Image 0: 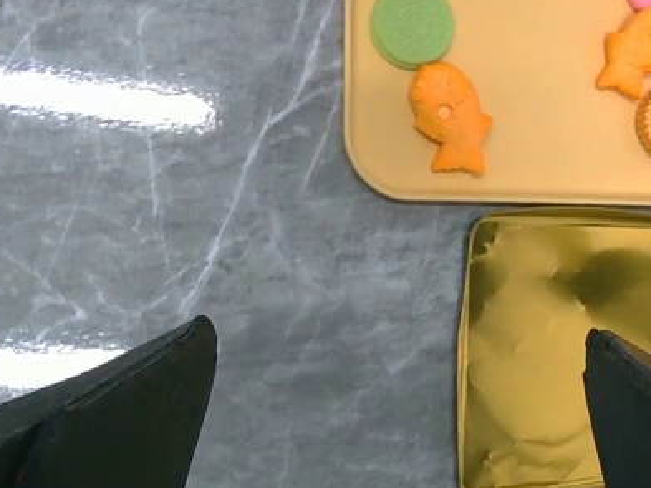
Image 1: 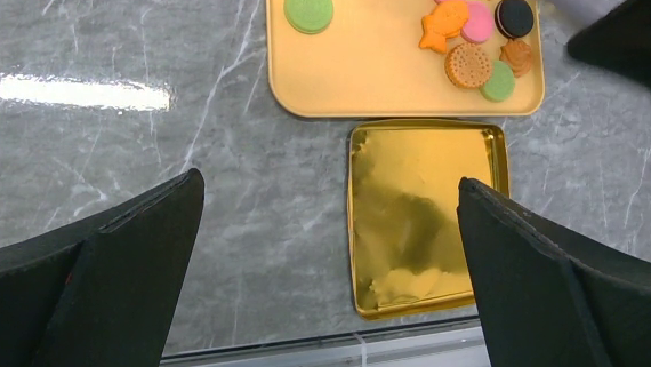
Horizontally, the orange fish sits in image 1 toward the right.
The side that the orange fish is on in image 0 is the right.
